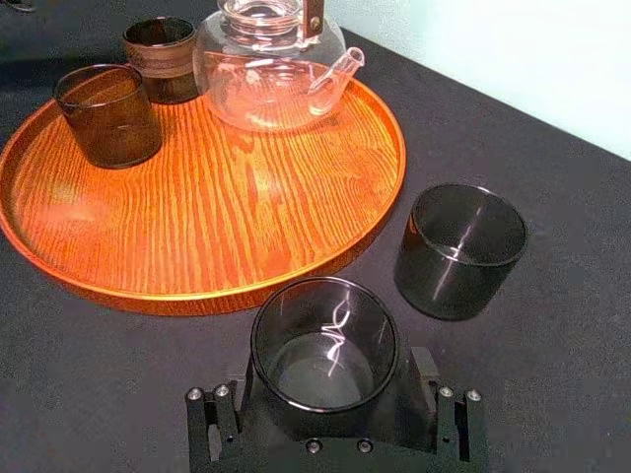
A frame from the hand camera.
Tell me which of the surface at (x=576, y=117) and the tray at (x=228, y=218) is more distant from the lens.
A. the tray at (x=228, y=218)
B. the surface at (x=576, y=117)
B
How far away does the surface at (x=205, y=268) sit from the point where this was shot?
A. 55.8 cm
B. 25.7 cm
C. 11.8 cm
B
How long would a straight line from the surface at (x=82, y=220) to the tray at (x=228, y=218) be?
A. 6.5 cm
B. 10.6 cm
B
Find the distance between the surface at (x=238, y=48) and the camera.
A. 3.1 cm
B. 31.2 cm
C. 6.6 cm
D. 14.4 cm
B
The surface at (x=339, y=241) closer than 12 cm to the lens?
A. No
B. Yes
A
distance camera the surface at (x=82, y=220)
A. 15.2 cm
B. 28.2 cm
B
